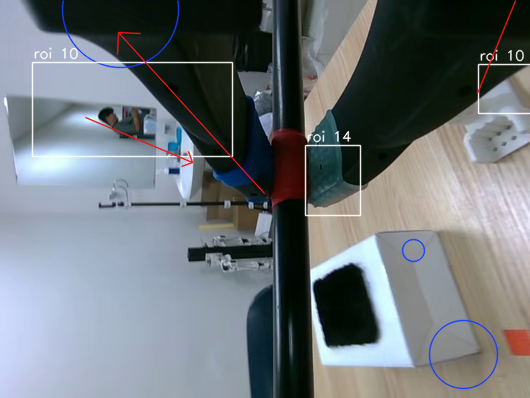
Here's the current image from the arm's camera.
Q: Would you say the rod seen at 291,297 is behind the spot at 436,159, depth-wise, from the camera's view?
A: No.
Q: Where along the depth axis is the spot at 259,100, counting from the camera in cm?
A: About 216.2 centimeters.
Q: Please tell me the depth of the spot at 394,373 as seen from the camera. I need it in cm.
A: About 37.4 centimeters.
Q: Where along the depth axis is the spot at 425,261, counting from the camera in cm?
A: About 30.4 centimeters.
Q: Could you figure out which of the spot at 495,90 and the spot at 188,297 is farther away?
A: The spot at 188,297.
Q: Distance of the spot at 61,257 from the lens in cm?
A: About 187.2 centimeters.
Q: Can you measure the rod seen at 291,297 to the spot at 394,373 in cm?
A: About 35.4 centimeters.
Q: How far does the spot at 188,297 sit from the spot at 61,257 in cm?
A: About 81.2 centimeters.
